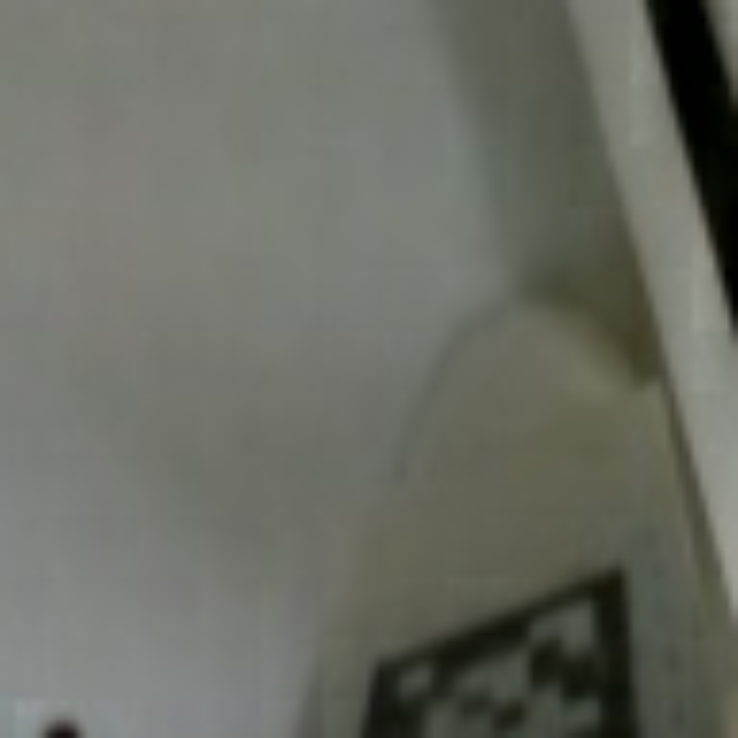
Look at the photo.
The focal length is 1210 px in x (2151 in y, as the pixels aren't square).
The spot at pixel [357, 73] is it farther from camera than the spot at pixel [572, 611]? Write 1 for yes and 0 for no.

1

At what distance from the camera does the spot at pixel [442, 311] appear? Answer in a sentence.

The camera is separated from the spot at pixel [442, 311] by 14.3 centimeters.

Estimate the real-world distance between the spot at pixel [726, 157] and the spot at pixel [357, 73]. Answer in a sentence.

Going straight from the spot at pixel [726, 157] to the spot at pixel [357, 73] covers 4.3 centimeters.

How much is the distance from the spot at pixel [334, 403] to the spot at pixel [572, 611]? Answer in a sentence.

A straight line from the spot at pixel [334, 403] to the spot at pixel [572, 611] would be 6.0 centimeters long.

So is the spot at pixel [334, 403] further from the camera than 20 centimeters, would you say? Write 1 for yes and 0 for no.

0

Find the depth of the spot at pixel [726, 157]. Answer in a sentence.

The camera's distance to the spot at pixel [726, 157] comes out to 13.5 centimeters.

